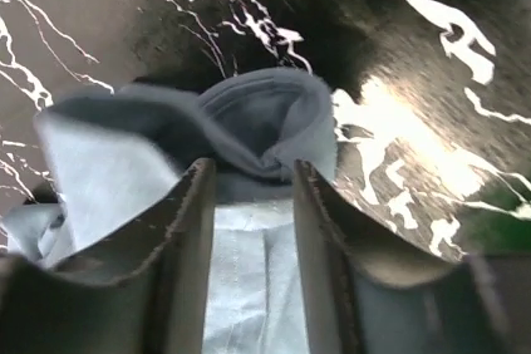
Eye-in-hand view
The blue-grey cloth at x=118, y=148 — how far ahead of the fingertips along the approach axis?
30 millimetres.

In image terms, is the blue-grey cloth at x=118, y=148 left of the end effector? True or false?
True.

